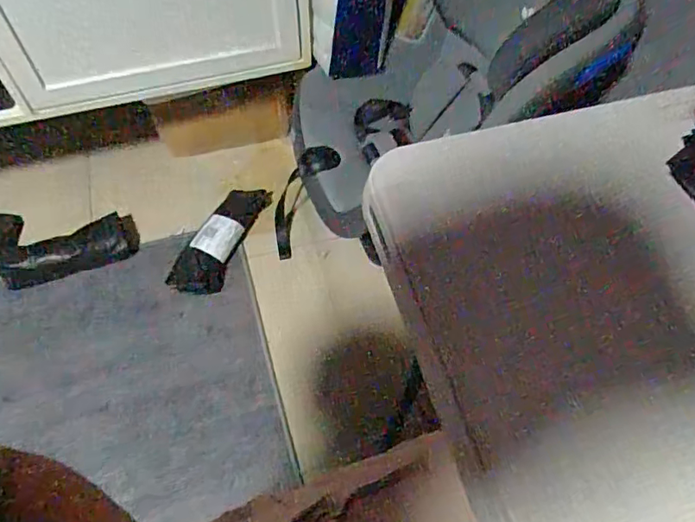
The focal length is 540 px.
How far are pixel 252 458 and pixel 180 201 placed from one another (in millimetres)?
740

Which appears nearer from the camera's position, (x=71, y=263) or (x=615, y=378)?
(x=615, y=378)

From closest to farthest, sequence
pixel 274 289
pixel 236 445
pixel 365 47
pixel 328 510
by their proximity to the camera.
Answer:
pixel 328 510 → pixel 236 445 → pixel 365 47 → pixel 274 289

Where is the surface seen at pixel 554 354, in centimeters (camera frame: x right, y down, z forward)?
(20.6, 9.3, 53.5)

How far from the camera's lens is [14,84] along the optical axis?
39.11 inches

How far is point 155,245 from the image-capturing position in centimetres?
123.9

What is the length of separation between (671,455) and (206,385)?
84.1 centimetres

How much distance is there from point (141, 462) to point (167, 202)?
2.274ft

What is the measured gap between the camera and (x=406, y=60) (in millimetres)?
1188

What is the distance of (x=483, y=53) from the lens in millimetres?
1121

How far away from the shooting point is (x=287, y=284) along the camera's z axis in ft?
4.22

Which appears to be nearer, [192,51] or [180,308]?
[192,51]

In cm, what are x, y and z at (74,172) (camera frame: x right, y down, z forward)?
(-69.2, -22.5, 136.5)

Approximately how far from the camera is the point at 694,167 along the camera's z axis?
40.7 centimetres

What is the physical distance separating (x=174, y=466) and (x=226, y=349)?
0.24m

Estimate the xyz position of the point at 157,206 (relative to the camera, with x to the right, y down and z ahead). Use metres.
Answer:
(-0.512, -0.148, 1.450)

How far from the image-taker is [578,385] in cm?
52.5

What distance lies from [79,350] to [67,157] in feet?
1.67

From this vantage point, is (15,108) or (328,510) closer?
(328,510)

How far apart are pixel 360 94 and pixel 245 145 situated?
33.8cm

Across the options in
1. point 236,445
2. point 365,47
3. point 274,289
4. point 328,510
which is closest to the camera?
point 328,510

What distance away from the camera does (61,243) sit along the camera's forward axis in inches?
47.18

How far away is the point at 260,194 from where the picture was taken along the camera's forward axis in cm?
130.6
